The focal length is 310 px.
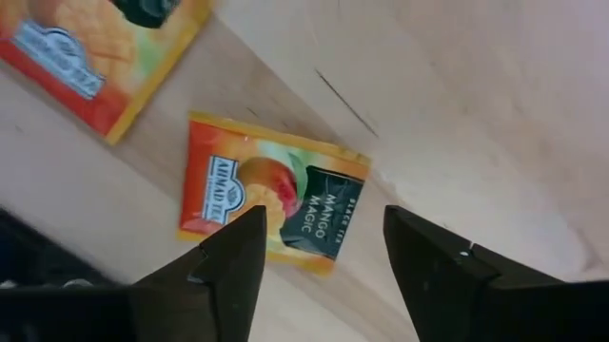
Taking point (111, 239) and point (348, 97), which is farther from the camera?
point (111, 239)

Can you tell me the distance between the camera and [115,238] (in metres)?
0.159

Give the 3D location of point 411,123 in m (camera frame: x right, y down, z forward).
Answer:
(0.044, -0.019, 0.125)

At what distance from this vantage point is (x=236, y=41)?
116 mm

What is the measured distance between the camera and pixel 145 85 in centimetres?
12.3

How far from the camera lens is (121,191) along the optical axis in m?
0.147

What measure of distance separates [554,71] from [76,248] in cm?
23.3

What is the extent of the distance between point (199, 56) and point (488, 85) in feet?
0.365

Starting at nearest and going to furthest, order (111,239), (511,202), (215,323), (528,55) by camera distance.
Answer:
(215,323)
(528,55)
(511,202)
(111,239)

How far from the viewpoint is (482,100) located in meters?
0.119

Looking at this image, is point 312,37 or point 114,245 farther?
point 114,245

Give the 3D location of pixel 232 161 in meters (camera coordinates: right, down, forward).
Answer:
(-0.030, -0.004, 0.134)

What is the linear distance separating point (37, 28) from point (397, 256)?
0.507 feet

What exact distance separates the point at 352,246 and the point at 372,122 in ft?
0.204

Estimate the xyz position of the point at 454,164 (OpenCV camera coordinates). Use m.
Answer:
(0.064, -0.002, 0.130)

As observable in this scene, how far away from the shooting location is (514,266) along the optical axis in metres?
0.064

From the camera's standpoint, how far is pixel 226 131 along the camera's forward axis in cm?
12.9

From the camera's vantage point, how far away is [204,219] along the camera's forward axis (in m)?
0.147

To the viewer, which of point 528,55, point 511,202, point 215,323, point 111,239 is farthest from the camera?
point 111,239

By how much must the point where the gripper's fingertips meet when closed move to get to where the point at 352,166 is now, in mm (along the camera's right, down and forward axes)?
(10, -20, 22)

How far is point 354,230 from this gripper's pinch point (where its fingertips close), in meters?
0.041

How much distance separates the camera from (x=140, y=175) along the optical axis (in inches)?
5.62

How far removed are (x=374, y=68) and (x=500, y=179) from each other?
73 millimetres

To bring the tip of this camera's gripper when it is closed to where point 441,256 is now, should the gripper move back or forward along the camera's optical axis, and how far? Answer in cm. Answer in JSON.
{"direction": "back", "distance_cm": 3.8}

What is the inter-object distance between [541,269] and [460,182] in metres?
0.066

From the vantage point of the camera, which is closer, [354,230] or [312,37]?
[312,37]

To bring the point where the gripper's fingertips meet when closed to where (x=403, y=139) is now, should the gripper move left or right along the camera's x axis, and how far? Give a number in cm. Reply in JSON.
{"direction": "right", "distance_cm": 3.1}
